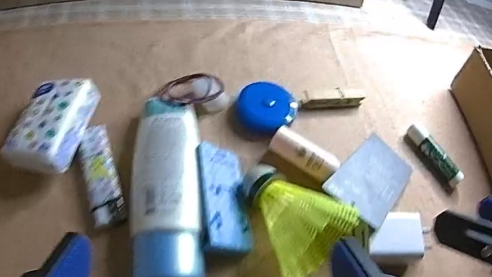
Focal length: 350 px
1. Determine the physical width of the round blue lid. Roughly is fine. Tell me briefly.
About 2 inches across.
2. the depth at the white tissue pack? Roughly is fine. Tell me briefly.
Depth: 9 inches.
